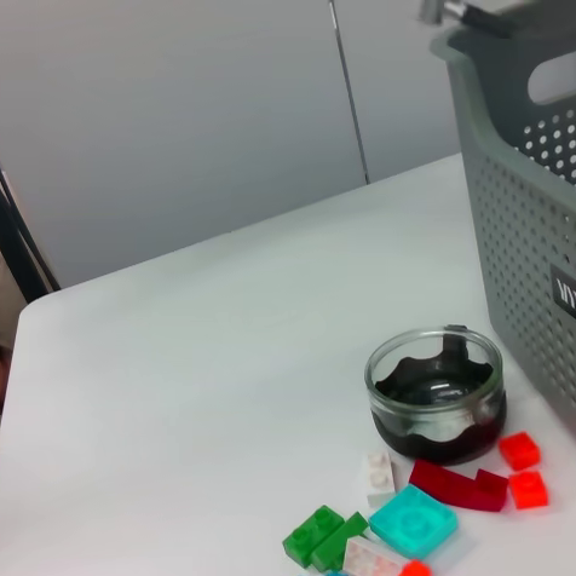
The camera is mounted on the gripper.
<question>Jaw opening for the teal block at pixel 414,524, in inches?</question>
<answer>1.3</answer>
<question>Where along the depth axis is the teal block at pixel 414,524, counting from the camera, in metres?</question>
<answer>0.367</answer>
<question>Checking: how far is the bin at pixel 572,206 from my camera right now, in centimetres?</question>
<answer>29.0</answer>
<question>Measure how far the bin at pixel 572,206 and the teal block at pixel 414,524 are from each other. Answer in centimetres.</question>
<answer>17.5</answer>
